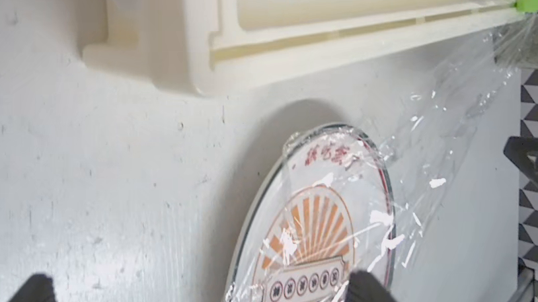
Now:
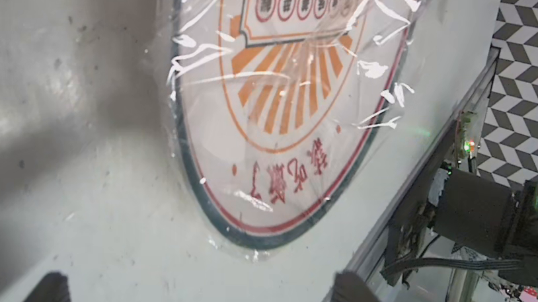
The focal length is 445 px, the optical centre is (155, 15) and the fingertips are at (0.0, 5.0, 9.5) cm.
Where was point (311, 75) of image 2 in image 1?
out of view
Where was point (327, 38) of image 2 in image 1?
[322, 301]
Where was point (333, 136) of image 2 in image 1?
out of view
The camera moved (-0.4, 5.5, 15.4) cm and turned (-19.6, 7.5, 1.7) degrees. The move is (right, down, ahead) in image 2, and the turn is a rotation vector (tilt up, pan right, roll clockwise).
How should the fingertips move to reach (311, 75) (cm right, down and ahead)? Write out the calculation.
In image 1: out of view, so can't triangulate
Depth ~ 16.3 cm
Right of the camera = (x - centre x) * depth / focal length = (311 - 155) * 16.3 / 445 = 5.7 cm
Down from the camera = (y - centre y) * depth / focal length = (75 - 15) * 16.3 / 445 = 2.2 cm
Offset = (right, down, depth) - fingertips = (5.7, 2.2, 16.3) - (0.0, 5.0, 9.5) = (5.7, -2.8, 6.8) cm
Between the fingers? no
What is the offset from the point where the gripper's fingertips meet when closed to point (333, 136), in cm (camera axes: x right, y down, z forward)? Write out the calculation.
In image 1: out of view, so can't triangulate
Depth ~ 18.5 cm
Right of the camera ~ 7.4 cm
Down from the camera ~ 4.7 cm
Offset = (right, down, depth) - fingertips = (7.4, 4.7, 18.5) - (0.0, 5.0, 9.5) = (7.4, -0.3, 9.0) cm
Between the fingers? no
